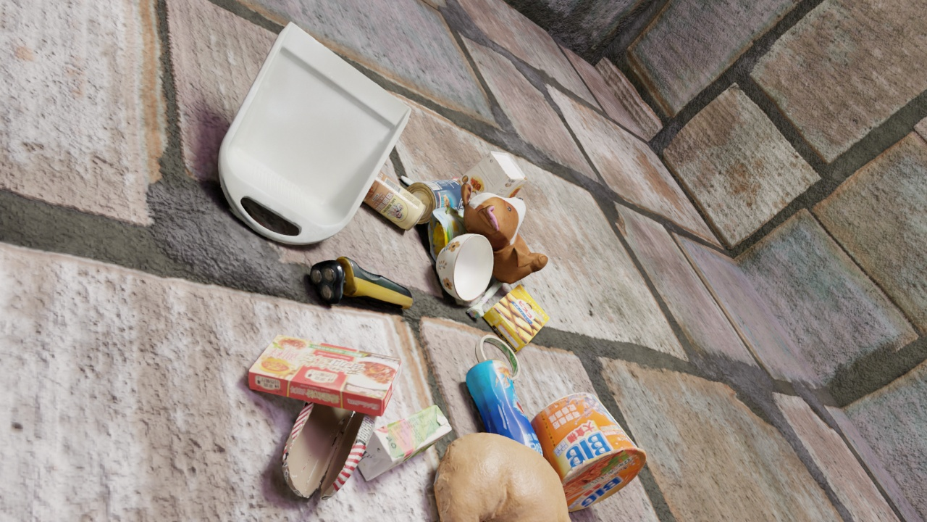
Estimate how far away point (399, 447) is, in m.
0.77
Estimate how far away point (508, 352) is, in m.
1.06
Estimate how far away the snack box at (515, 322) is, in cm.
118.5
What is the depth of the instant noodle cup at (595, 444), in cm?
94.9
